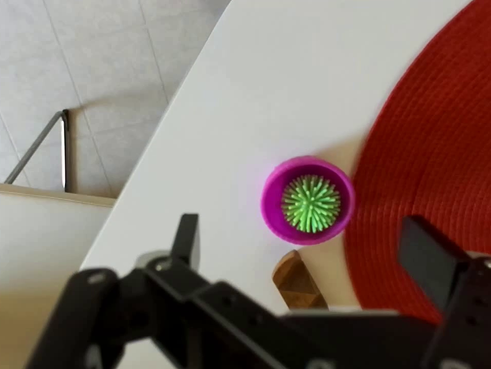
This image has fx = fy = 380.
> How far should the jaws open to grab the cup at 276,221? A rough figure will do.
approximately 6 centimeters
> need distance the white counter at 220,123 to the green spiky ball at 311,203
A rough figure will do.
approximately 8 centimeters
